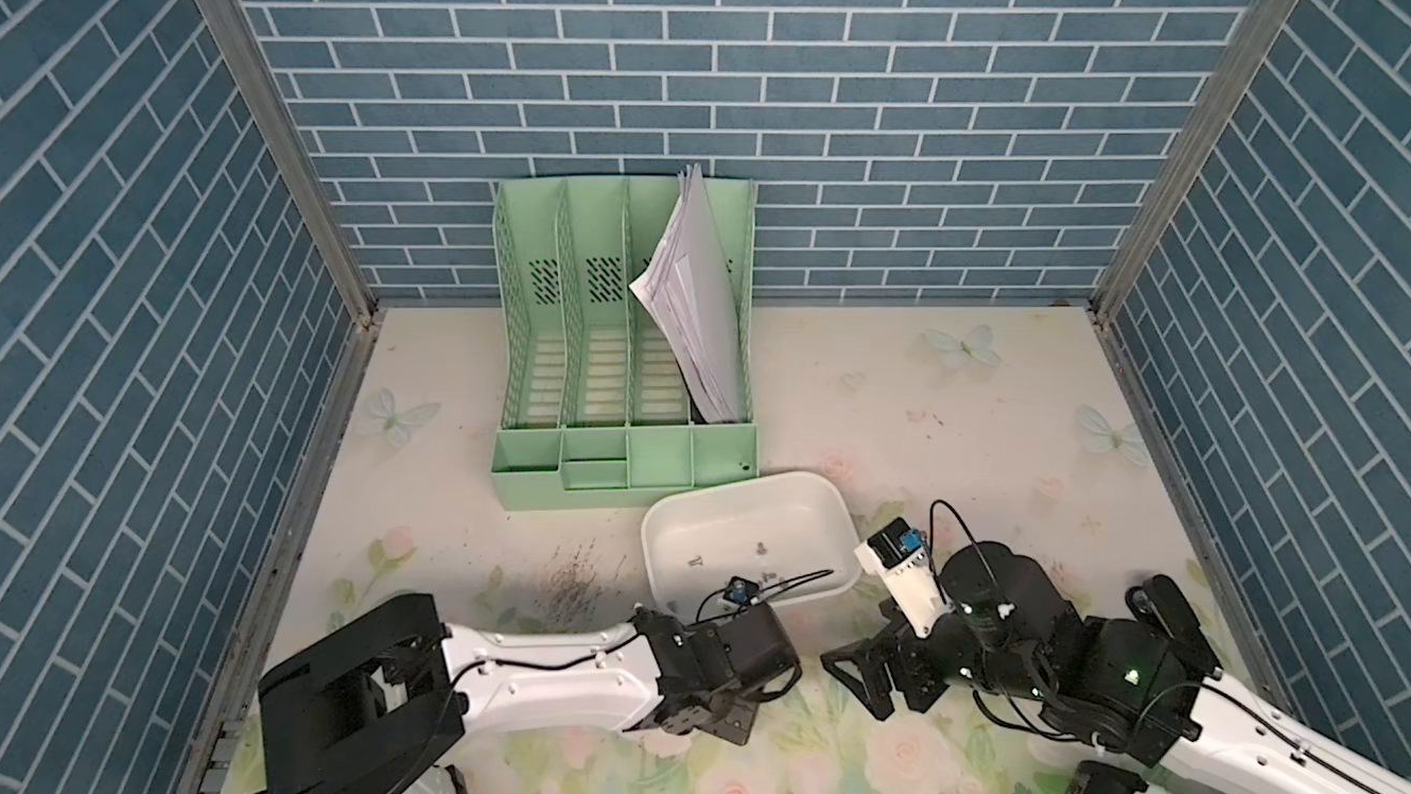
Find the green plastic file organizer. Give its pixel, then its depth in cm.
(593, 404), 110.4 cm
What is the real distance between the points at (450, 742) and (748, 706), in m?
0.386
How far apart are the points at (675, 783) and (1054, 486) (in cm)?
60.6
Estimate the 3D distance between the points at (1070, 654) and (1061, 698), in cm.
3.6
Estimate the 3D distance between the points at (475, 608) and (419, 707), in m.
0.498
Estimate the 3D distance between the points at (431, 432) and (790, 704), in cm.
59.2
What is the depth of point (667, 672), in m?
0.606
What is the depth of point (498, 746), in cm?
82.0
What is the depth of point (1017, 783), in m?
0.800
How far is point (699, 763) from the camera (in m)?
0.812
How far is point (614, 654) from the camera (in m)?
0.559
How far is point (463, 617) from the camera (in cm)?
90.5
